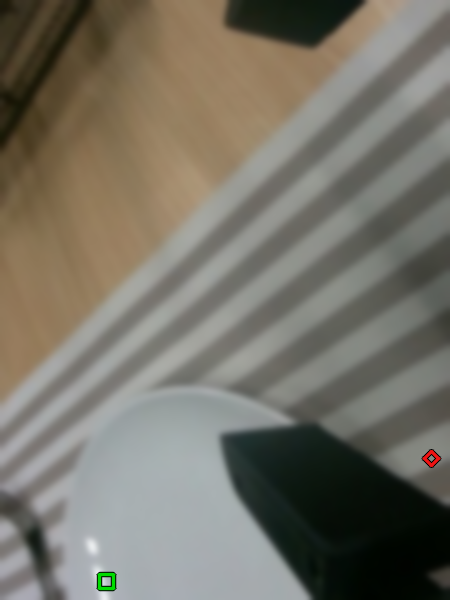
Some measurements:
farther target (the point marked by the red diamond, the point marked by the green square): The point marked by the green square.
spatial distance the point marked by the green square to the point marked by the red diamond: 19.4 centimetres.
